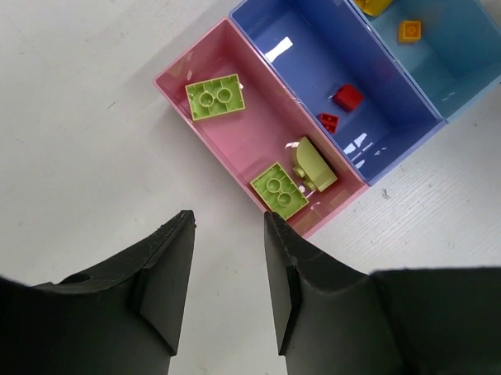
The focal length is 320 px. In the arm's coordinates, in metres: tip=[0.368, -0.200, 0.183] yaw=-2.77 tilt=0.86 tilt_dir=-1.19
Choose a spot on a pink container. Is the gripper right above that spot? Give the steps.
Pink container: at (250, 138)
Going straight down, the gripper lands at: (236, 194)
Error right in the image ~ 0.014 m
Error up in the image ~ 0.053 m
Image right, in the arm's axes = (cos(yaw), sin(yaw)) = (cos(-2.77), sin(-2.77)) = (-0.932, -0.363)
Image up, in the arm's axes = (-sin(yaw), cos(yaw)) = (0.363, -0.932)
Move = error right * image right + error up * image up = 0.014 * (-0.932, -0.363) + 0.053 * (0.363, -0.932) = (0.006, -0.054) m
New position = tip + move = (0.368, -0.200) + (0.006, -0.054) = (0.374, -0.254) m
Length of the move = sqrt(0.006**2 + (-0.054)**2) = 0.054 m
Lined up (within 0.02 m)? 0.054 >= 0.02, so no
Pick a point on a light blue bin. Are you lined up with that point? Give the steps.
Light blue bin: at (454, 64)
Going straight down, the gripper lands at: (236, 194)
Error right in the image ~ 0.201 m
Error up in the image ~ 0.119 m
Image right, in the arm's axes = (cos(yaw), sin(yaw)) = (cos(-2.77), sin(-2.77)) = (-0.932, -0.363)
Image up, in the arm's axes = (-sin(yaw), cos(yaw)) = (0.363, -0.932)
Move = error right * image right + error up * image up = 0.201 * (-0.932, -0.363) + 0.119 * (0.363, -0.932) = (-0.144, -0.184) m
New position = tip + move = (0.368, -0.200) + (-0.144, -0.184) = (0.224, -0.384) m
Length of the move = sqrt((-0.144)**2 + (-0.184)**2) = 0.234 m
Lined up (within 0.02 m)? 0.234 >= 0.02, so no
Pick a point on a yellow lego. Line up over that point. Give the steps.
Yellow lego: at (410, 29)
Going straight down, the gripper lands at: (236, 194)
Error right in the image ~ 0.161 m
Error up in the image ~ 0.153 m
Image right, in the arm's axes = (cos(yaw), sin(yaw)) = (cos(-2.77), sin(-2.77)) = (-0.932, -0.363)
Image up, in the arm's axes = (-sin(yaw), cos(yaw)) = (0.363, -0.932)
Move = error right * image right + error up * image up = 0.161 * (-0.932, -0.363) + 0.153 * (0.363, -0.932) = (-0.095, -0.201) m
New position = tip + move = (0.368, -0.200) + (-0.095, -0.201) = (0.273, -0.401) m
Length of the move = sqrt((-0.095)**2 + (-0.201)**2) = 0.222 m
Lined up already (within 0.02 m)? 0.222 >= 0.02, so no
